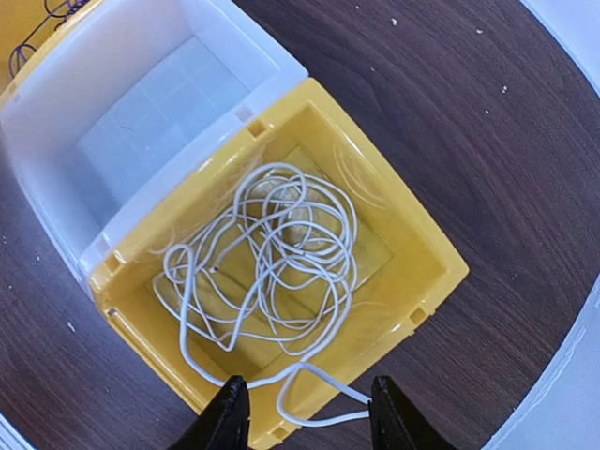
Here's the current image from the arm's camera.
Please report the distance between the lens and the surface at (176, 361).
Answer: 168 mm
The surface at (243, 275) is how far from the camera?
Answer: 204 mm
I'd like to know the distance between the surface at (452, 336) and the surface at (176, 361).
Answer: 199 mm
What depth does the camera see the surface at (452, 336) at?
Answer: 220 mm
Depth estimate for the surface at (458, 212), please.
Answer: 220 mm
